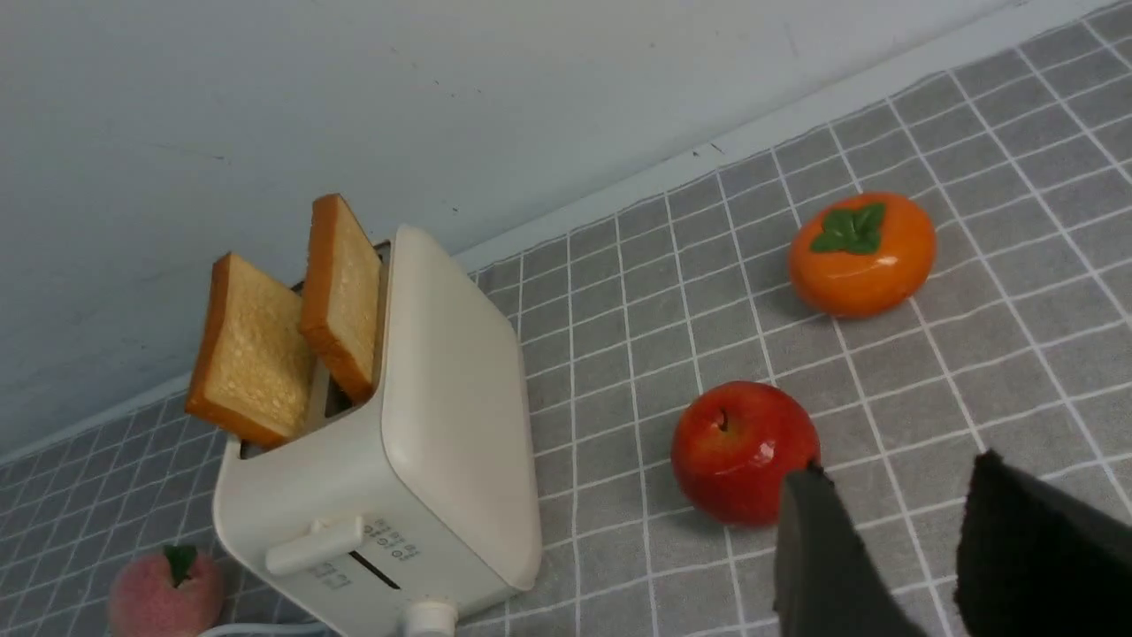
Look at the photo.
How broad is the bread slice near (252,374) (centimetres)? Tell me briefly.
The width of the bread slice near (252,374) is 6.8 centimeters.
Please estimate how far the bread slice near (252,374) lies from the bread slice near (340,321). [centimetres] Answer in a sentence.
A string stretched from the bread slice near (252,374) to the bread slice near (340,321) would measure 6.9 centimeters.
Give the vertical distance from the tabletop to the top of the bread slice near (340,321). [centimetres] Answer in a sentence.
Measured up from the tabletop, the highest point of the bread slice near (340,321) is at 21.7 centimeters.
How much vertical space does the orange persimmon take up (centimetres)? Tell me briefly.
The orange persimmon stands 6.0 centimeters high.
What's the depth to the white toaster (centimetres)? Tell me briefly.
The white toaster is at a depth of 40.8 centimeters.
